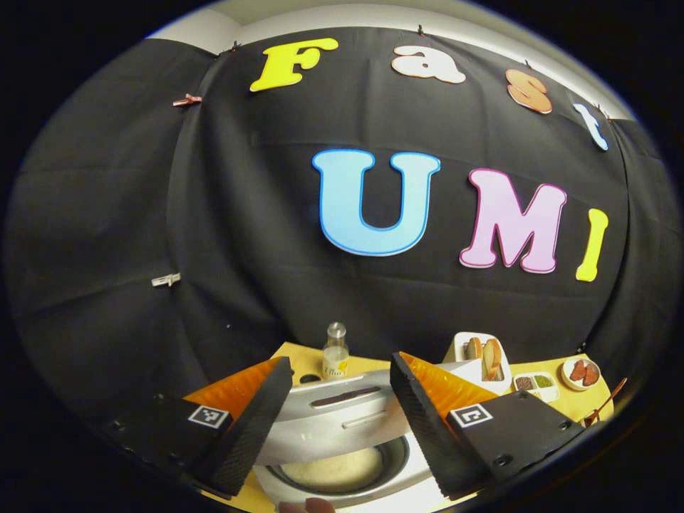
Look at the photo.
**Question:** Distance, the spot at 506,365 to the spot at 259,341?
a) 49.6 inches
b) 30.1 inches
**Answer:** b

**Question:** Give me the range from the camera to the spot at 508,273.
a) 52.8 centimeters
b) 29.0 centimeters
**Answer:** a

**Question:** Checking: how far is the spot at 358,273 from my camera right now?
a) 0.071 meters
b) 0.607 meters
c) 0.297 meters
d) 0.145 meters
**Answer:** b

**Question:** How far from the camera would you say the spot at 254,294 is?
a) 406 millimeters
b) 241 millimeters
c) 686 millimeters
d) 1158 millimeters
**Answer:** c

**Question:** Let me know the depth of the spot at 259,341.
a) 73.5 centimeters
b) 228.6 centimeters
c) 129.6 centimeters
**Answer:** a

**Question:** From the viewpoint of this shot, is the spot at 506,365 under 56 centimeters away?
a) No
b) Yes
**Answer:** b

